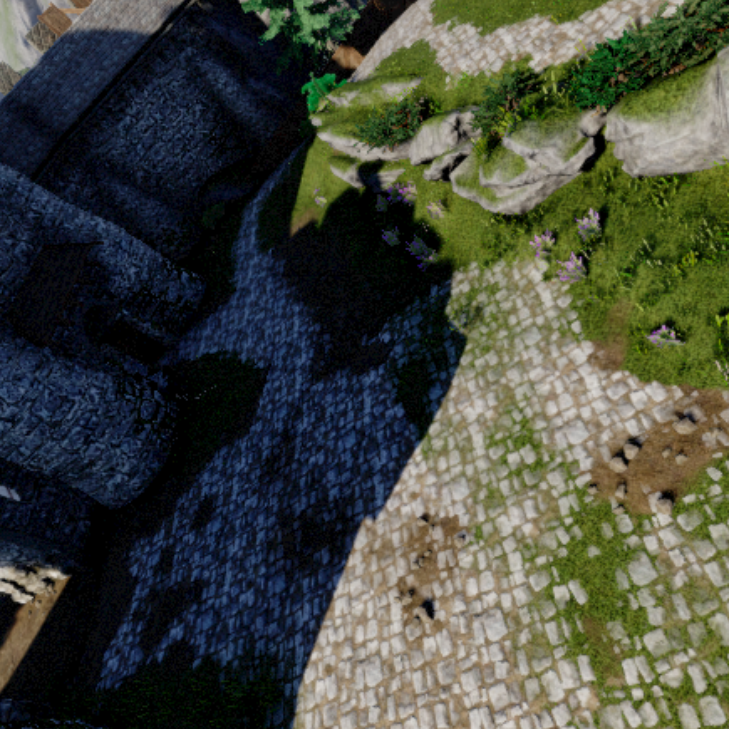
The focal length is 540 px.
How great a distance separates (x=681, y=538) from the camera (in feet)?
27.7

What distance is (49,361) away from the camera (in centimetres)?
1942

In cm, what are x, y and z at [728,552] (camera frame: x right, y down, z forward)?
(563, 289, 796)

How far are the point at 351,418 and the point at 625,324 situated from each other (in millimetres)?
7555

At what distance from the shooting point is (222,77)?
29580 millimetres

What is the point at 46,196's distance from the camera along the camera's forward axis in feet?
76.7

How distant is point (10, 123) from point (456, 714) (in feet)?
97.9

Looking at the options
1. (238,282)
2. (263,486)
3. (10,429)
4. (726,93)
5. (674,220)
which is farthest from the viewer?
(238,282)

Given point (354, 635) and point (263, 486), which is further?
point (263, 486)

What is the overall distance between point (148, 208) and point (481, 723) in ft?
95.1

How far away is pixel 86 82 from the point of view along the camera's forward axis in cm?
2716

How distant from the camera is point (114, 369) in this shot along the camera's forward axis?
73.2 ft

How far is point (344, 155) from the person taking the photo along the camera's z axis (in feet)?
74.3

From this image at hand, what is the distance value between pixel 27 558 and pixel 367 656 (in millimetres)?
15847

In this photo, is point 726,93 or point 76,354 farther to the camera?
point 76,354

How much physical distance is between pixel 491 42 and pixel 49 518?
22.7 m

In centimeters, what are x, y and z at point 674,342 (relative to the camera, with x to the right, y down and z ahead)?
(595, -43, 979)

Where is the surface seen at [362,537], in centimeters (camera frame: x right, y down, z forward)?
(2, 399, 1266)

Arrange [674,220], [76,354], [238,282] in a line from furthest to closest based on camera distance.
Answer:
[238,282] > [76,354] > [674,220]

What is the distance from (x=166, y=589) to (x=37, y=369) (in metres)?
8.38

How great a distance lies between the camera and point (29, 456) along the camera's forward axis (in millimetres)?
19351

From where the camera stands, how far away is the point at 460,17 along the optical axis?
1913 centimetres

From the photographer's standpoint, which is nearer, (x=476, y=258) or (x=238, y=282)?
(x=476, y=258)
